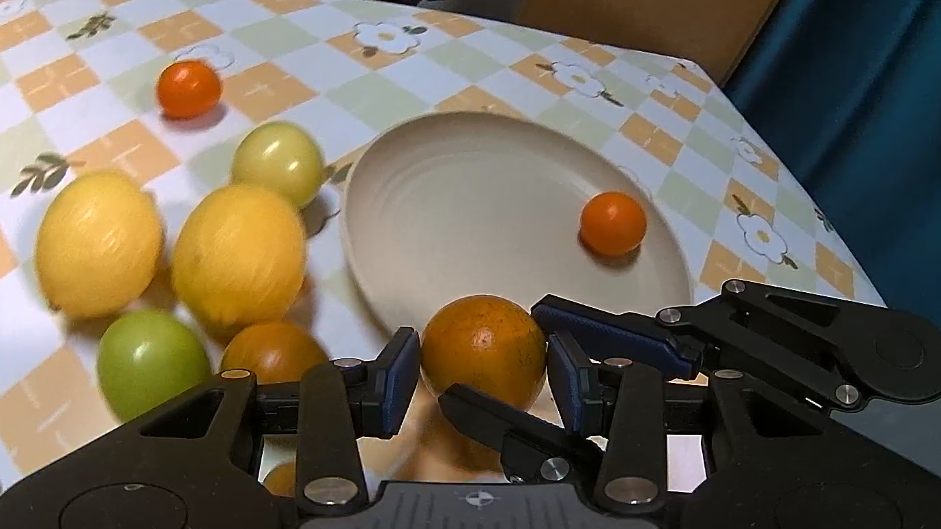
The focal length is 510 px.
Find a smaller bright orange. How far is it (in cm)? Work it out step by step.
Position in the image: (612, 218)
Edge pixels: (580, 224), (646, 224)
Size in the image = 646 − 580 = 66 px
True size ≈ 3.8 cm
Distance = focal length × true size / size in the image = 510 × 3.8 / 66 = 29.4 cm
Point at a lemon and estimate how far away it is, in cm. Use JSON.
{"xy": [100, 234], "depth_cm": 15.3}
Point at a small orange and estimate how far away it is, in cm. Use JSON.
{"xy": [278, 351], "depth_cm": 15.9}
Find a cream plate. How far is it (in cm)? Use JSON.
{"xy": [456, 203], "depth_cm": 28.5}
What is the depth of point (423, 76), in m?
0.38
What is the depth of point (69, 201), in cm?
14.9
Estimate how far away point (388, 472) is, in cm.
18.0
